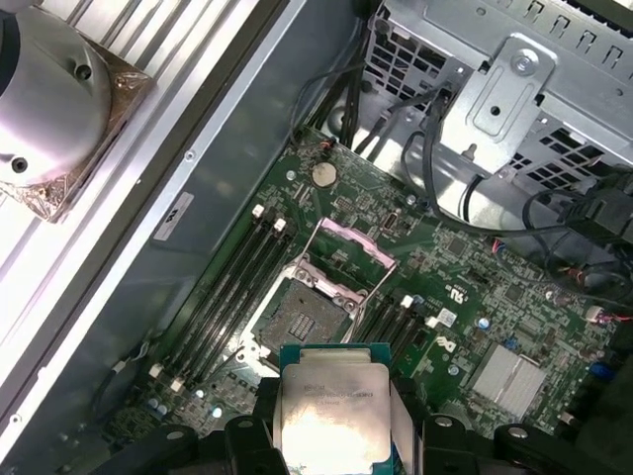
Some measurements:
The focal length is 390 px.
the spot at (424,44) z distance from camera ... 25.3 cm
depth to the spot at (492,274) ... 31.6 cm
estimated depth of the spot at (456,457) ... 9.2 cm
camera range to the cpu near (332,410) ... 15.0 cm
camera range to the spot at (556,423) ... 30.6 cm
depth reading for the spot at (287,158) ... 32.6 cm
